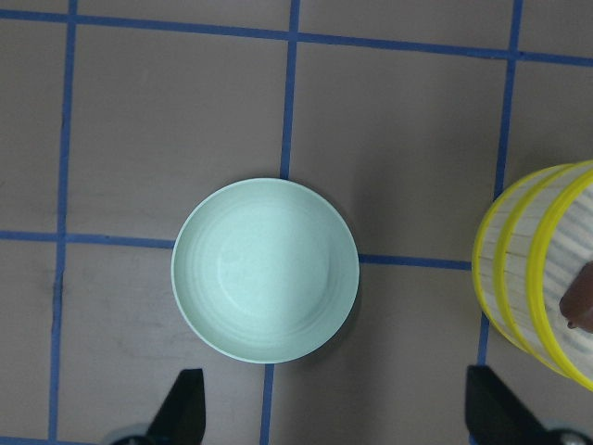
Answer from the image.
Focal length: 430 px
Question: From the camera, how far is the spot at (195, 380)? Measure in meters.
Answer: 0.138 m

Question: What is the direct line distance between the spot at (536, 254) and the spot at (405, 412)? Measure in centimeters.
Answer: 24.7 cm

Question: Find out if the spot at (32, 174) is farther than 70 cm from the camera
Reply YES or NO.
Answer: NO

